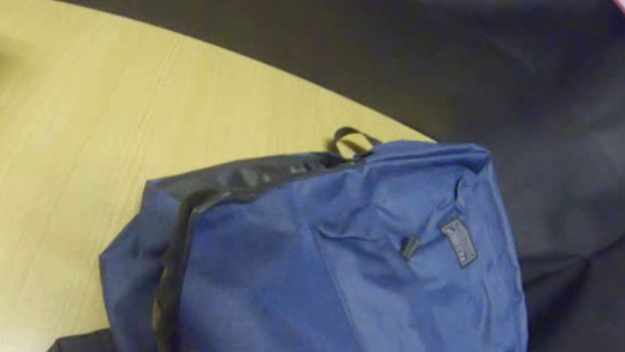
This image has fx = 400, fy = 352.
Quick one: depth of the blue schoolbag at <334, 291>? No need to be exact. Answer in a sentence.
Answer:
The camera is 27 cm from the blue schoolbag at <334, 291>.
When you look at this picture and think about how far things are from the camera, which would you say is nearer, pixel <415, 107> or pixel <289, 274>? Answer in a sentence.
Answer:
Pixel <289, 274> sits closer.
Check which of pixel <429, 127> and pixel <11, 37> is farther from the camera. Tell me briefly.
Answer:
Farther: pixel <429, 127>
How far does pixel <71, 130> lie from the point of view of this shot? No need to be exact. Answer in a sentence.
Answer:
Pixel <71, 130> sits about 29 cm away.
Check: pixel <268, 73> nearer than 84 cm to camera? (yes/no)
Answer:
yes
